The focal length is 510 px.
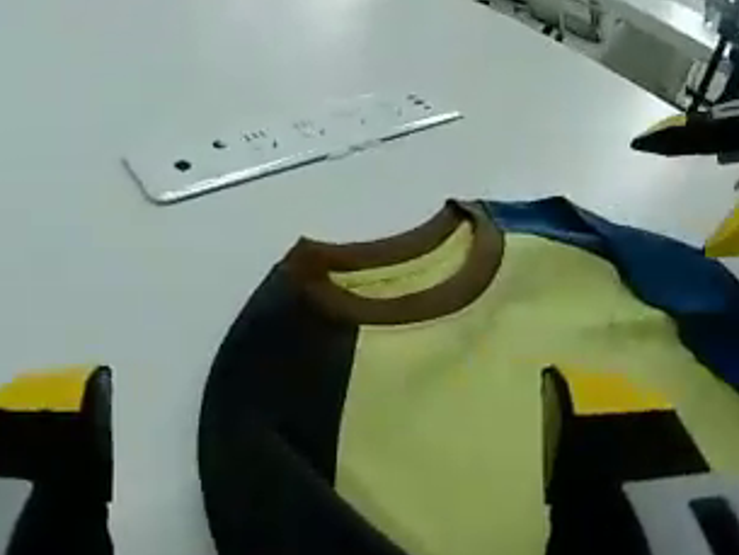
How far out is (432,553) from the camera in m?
0.172

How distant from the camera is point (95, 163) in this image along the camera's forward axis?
0.906 ft

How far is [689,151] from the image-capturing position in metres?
0.319

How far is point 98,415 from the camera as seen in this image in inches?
3.62

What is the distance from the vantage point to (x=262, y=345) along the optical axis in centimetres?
20.9

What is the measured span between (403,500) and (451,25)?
662mm

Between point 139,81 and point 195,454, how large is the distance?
306mm

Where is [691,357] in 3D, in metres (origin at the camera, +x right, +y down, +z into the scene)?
(0.202, 0.062, 0.276)

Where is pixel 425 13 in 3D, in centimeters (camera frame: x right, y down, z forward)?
(8.9, -38.1, 67.6)

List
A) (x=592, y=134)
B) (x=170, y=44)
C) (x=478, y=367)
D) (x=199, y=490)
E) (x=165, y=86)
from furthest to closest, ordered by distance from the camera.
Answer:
(x=592, y=134) > (x=170, y=44) > (x=165, y=86) > (x=478, y=367) > (x=199, y=490)

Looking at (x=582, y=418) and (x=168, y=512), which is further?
(x=168, y=512)

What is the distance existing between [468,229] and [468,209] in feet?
0.066

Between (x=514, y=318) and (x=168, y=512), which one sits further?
(x=514, y=318)

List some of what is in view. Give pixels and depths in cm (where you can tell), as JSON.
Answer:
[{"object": "garment", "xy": [541, 376]}, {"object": "white power strip", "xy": [294, 141], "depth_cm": 34.7}]

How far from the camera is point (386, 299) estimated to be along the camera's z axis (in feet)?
0.836

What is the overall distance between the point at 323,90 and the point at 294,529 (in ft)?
1.171

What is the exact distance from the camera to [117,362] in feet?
0.647

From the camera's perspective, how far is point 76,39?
0.383 m
